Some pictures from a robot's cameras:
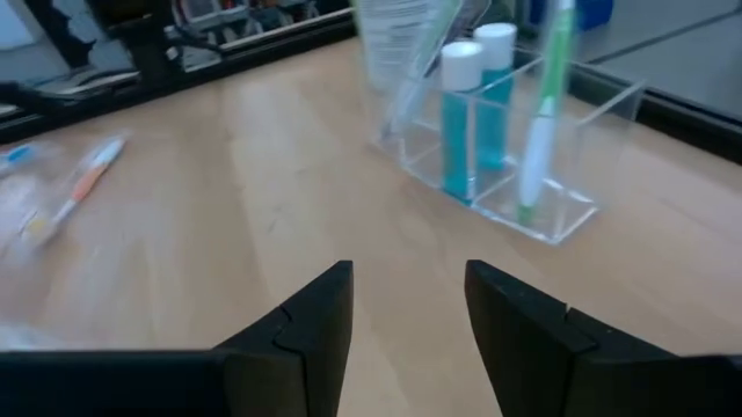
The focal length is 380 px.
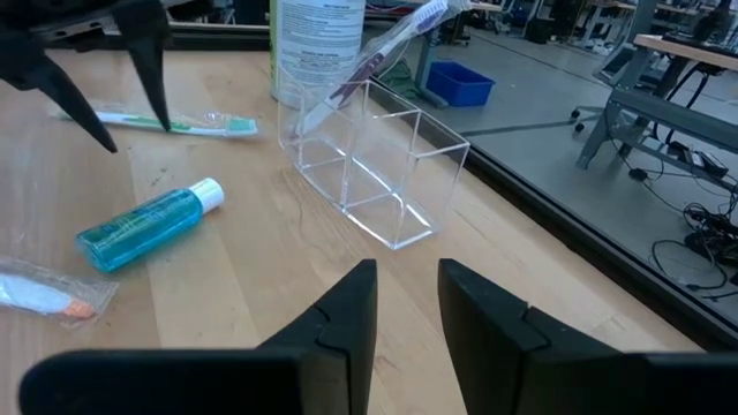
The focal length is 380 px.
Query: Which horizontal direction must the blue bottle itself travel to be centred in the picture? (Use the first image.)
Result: left
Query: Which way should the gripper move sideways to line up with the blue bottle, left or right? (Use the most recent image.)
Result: left
